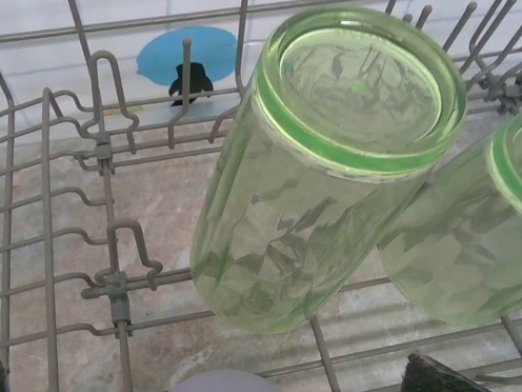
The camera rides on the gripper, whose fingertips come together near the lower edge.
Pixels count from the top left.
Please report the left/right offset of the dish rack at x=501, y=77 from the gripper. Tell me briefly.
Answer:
About 23.9 cm right.
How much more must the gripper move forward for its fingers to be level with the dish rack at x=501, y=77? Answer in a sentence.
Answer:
I'd say 28.1 cm.
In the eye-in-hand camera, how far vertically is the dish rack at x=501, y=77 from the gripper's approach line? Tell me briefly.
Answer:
3.7 cm up.
